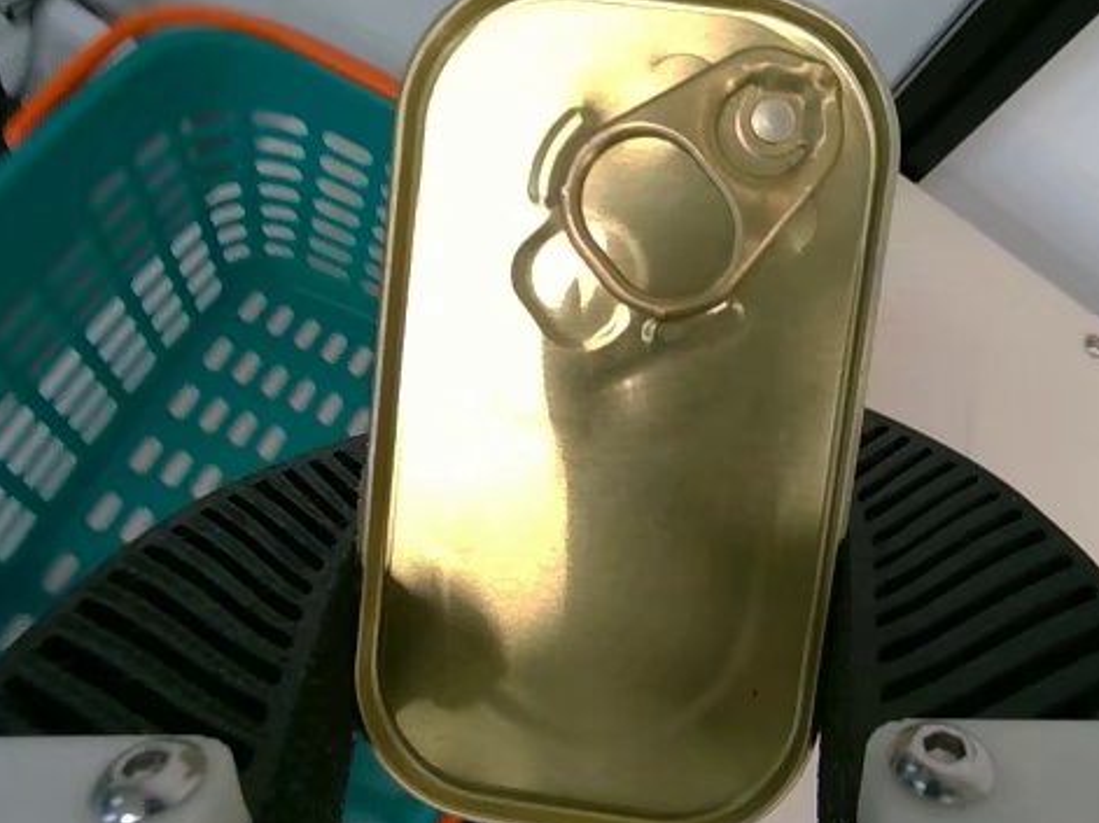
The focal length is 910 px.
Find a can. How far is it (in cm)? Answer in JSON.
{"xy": [645, 164], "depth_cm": 9.5}
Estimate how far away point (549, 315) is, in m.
0.097
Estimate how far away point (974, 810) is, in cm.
6.3
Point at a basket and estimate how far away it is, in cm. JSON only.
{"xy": [150, 285], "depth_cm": 46.6}
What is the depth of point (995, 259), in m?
0.493
